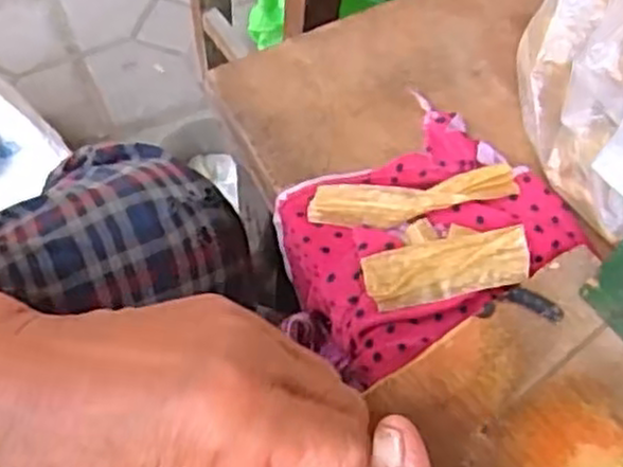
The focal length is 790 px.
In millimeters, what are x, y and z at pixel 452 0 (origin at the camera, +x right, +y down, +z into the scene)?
(78, -128, 429)

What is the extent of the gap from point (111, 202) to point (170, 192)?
26 millimetres

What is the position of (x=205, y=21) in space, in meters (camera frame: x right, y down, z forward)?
(-0.111, -0.223, 0.833)

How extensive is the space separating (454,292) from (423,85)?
117mm

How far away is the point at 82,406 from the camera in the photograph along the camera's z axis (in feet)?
0.710

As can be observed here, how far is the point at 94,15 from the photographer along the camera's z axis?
3.272 feet

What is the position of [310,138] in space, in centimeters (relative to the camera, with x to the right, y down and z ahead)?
(0.0, -4.6, 38.2)

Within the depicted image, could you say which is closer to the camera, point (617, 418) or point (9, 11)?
point (617, 418)

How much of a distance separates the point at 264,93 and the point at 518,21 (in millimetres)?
143

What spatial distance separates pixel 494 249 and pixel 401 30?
145 mm

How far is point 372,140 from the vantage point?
382mm

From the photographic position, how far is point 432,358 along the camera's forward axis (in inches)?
12.32

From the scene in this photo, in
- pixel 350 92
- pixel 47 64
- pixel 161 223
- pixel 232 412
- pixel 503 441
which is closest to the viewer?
pixel 232 412

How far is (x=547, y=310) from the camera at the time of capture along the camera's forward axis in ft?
1.067

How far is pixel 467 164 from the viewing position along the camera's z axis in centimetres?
37.1

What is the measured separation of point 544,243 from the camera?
1.142 ft

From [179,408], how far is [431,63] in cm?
25.3

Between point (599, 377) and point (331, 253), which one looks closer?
point (599, 377)

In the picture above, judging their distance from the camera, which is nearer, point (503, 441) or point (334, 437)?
point (334, 437)

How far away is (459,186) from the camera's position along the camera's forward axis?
0.353m

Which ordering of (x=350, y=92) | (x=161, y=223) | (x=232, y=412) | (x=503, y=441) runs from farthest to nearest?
(x=350, y=92)
(x=161, y=223)
(x=503, y=441)
(x=232, y=412)

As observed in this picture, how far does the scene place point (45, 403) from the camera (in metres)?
0.218

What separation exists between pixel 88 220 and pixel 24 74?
0.680 metres
